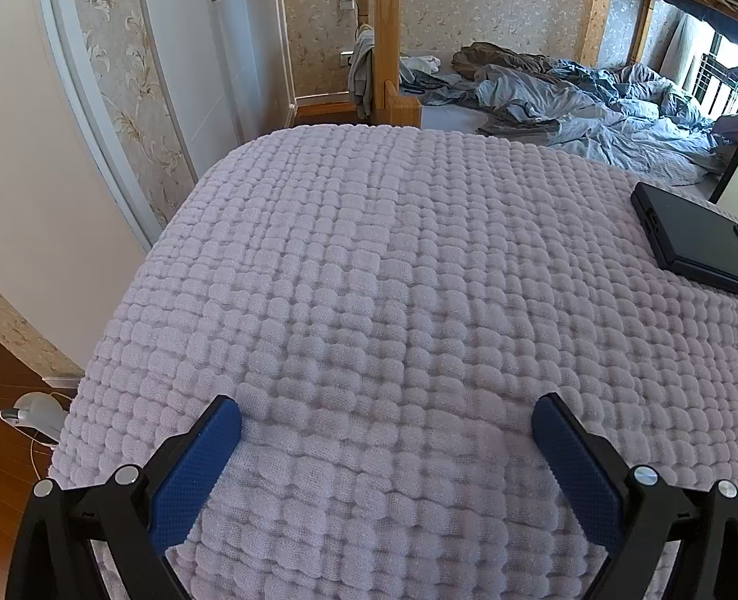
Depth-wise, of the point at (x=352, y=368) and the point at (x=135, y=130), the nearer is the point at (x=352, y=368).
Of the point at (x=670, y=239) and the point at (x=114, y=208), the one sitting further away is the point at (x=114, y=208).
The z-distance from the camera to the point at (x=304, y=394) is 106 mm.
